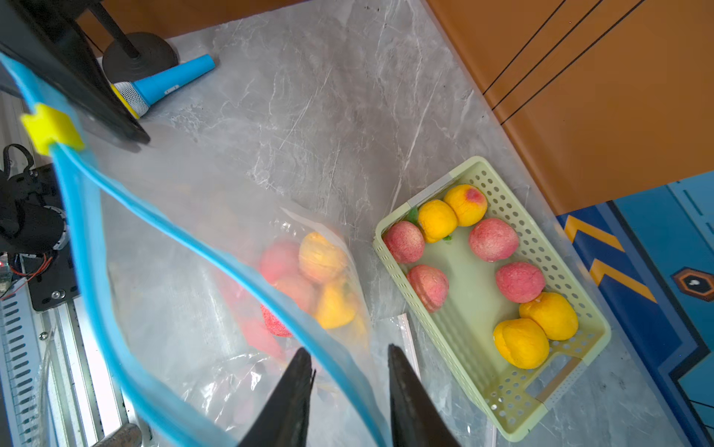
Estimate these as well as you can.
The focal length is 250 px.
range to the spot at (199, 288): 14.7 in
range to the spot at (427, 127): 18.9 in
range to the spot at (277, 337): 14.5 in
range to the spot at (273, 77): 18.4 in
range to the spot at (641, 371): 16.6 in
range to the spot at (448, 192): 16.1 in
